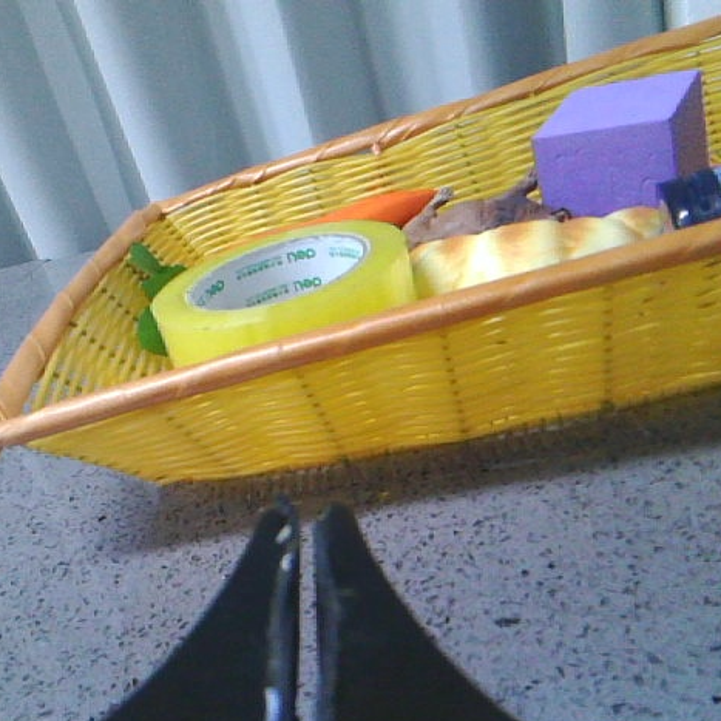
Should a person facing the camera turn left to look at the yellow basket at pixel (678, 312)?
yes
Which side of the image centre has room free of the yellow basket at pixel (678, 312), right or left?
left
